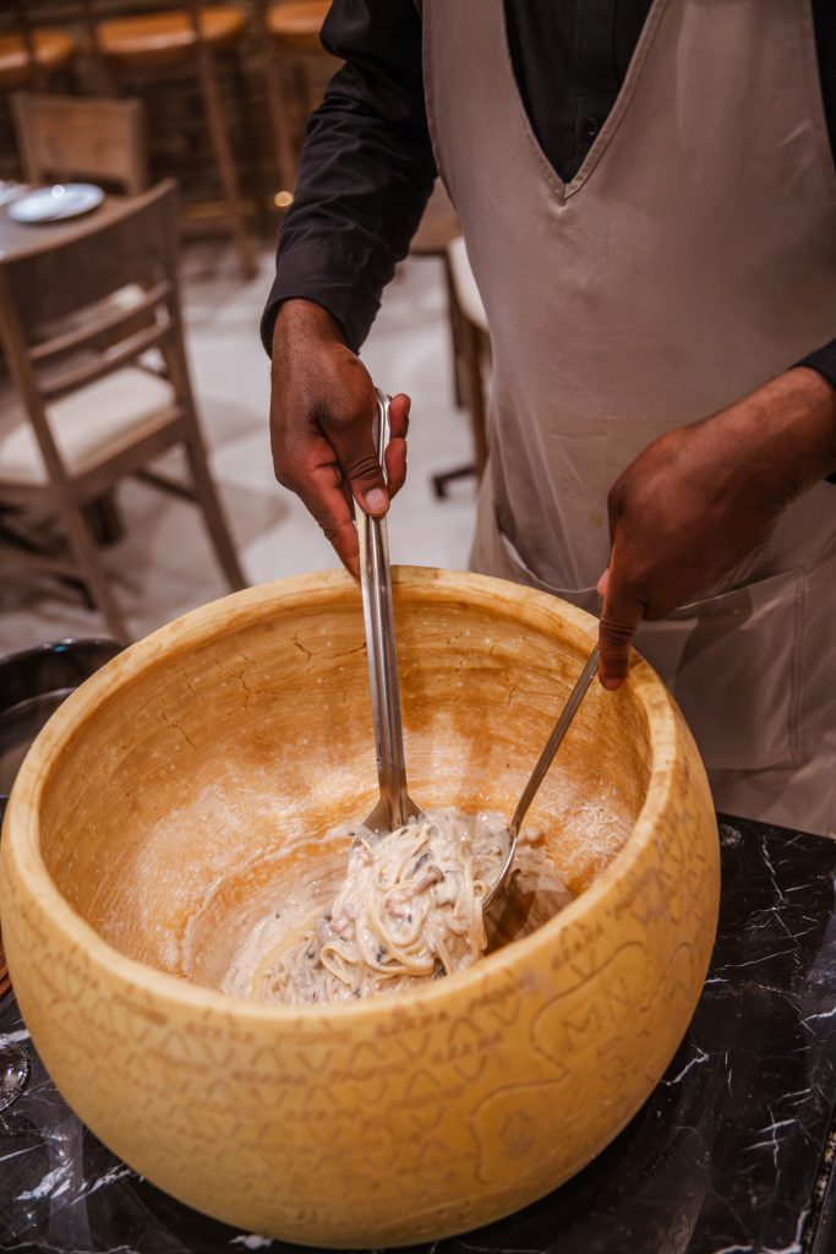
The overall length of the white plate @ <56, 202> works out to 0.5 feet.
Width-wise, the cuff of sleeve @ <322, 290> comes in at 0.3 feet.
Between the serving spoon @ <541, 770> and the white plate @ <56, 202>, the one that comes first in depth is the serving spoon.
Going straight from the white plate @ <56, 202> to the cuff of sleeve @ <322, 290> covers 5.5 feet.
